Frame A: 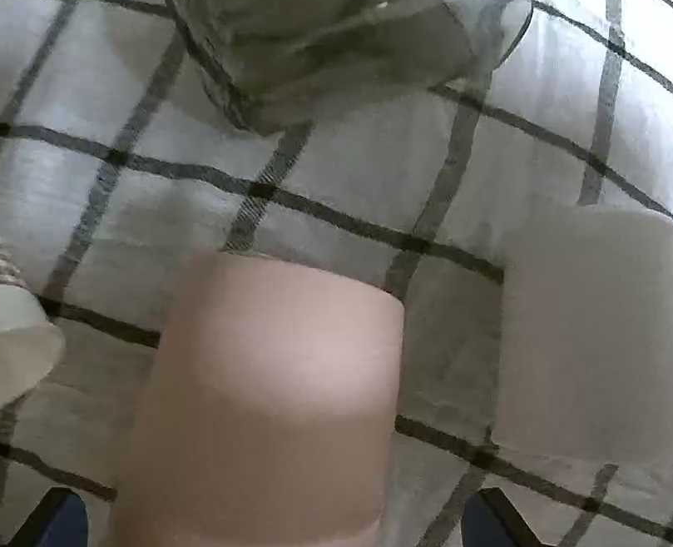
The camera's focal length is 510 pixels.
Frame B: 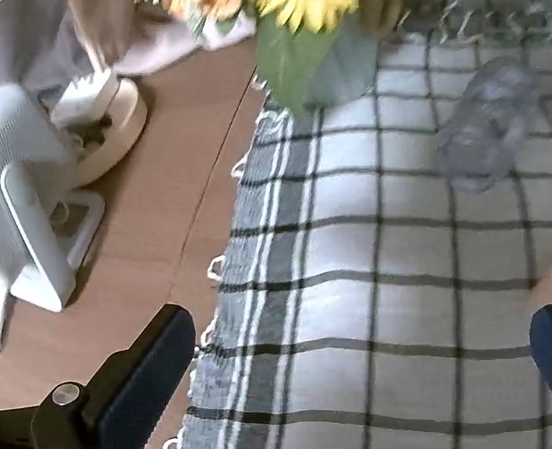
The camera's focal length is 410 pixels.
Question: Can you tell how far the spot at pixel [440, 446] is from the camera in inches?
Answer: I'd estimate 8.8 inches.

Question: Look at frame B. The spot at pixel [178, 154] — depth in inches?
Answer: 18.0 inches, roughly.

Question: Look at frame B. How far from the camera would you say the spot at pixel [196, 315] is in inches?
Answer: I'd say 13.2 inches.

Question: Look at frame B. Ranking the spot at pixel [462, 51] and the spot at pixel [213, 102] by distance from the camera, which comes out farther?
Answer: That's the spot at pixel [213, 102].

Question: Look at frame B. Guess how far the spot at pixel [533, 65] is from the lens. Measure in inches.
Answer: I'd estimate 14.8 inches.

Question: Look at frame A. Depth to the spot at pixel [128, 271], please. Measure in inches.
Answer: Looks like 6.3 inches.

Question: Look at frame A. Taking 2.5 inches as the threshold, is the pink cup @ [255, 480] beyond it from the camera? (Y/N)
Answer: Y

